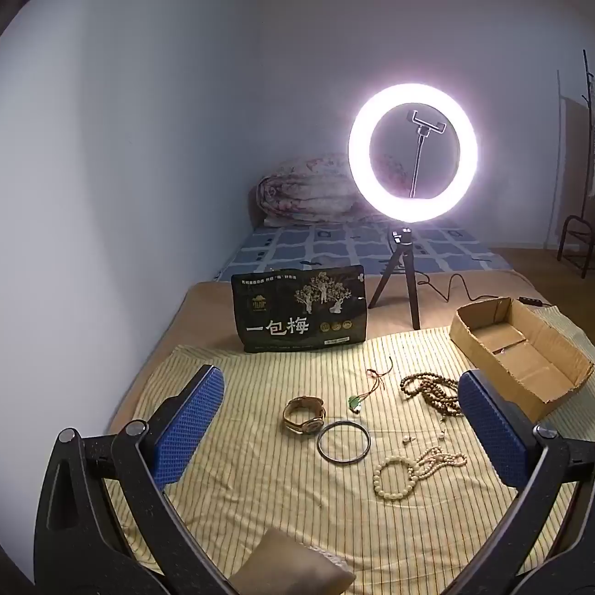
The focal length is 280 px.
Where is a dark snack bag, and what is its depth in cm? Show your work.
Location: (290, 308)
Edge pixels: (235, 313), (366, 305)
Span in pixels = √((366 − 235)² + (313 − 305)²) = 131 px
Real span ≈ 23.2 cm
Distance = focal length × real span / span in pixels = 280 × 23.2 / 131 = 49.6 cm
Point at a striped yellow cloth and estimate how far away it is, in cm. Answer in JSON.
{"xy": [251, 478], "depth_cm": 28.6}
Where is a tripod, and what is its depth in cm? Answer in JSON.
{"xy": [404, 238], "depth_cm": 53.3}
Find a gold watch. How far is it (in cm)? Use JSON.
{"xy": [313, 403], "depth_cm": 38.8}
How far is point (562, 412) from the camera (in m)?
0.318
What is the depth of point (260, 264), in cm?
92.6
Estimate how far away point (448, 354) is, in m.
0.479
